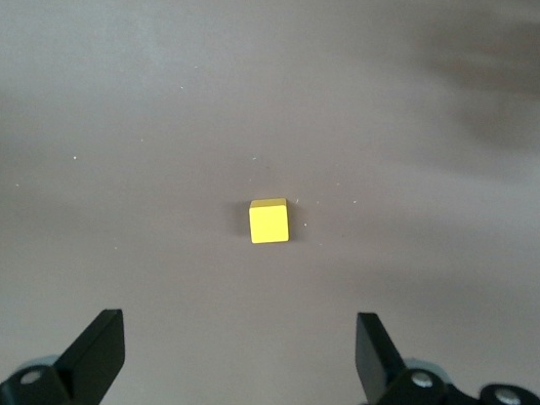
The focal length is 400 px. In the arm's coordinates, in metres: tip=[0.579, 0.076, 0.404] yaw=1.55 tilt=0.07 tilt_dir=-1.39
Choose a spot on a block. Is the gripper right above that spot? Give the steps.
Block: pixel (268, 220)
Spot straight below the gripper: (280, 182)
Offset right in the image ≈ -0.014 m
Offset up in the image ≈ -0.044 m
Image right, in the arm's axes = (cos(yaw), sin(yaw)) = (cos(1.55), sin(1.55)) = (0.021, 1.000)
Image up, in the arm's axes = (-sin(yaw), cos(yaw)) = (-1.000, 0.021)
Move = offset right · image right + offset up · image up = -0.014 · (0.021, 1.000) + (-0.044) · (-1.000, 0.021) = (0.044, -0.015) m
Target = tip + move = (0.579, 0.076) + (0.044, -0.015) = (0.623, 0.061) m
Distance to move = √(0.044² + (-0.015)²) = 0.046 m
Lined up (within 0.02 m)? 0.046 ≥ 0.02, so no
